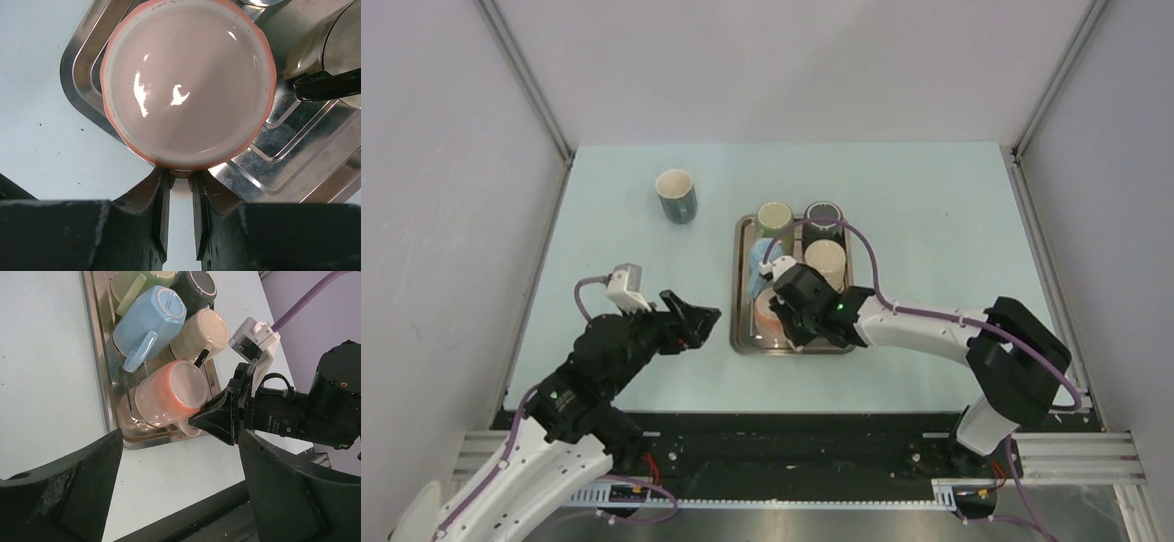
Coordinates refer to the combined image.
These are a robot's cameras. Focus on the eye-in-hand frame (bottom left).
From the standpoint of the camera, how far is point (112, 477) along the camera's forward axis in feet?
0.420

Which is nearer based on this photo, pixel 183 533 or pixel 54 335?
pixel 54 335

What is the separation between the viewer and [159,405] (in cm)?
30.2

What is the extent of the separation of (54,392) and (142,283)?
208 millimetres

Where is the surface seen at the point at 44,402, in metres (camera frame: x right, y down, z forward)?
(-0.175, -0.008, 0.277)

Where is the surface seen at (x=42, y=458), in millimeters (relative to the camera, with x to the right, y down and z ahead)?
(-166, 61, 260)

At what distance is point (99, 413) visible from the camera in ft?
1.039

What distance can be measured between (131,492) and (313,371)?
2.431 feet

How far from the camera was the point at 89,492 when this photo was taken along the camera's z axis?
0.098m

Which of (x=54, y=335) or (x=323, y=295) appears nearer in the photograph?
(x=54, y=335)

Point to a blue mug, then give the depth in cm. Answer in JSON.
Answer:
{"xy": [149, 324], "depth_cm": 30.0}

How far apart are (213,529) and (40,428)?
31.6 centimetres

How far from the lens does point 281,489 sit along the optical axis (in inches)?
3.34

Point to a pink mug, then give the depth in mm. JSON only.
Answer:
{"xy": [169, 395], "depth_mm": 292}

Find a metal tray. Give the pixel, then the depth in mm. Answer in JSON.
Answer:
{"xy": [135, 440], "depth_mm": 334}

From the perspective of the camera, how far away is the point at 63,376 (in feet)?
0.982

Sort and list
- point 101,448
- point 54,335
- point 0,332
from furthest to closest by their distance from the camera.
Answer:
point 54,335 > point 0,332 > point 101,448

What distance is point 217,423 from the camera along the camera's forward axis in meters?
0.315

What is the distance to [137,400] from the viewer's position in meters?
0.339

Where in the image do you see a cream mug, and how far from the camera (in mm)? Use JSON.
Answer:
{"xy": [206, 333], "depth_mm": 379}

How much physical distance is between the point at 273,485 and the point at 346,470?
0.830 m
